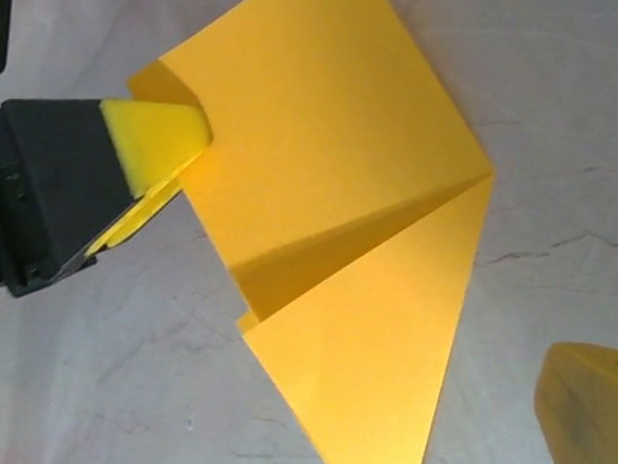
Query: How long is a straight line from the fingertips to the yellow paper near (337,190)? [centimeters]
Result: 11.5 cm
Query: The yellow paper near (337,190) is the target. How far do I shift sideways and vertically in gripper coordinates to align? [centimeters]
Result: 3.4 cm right, 2.6 cm down
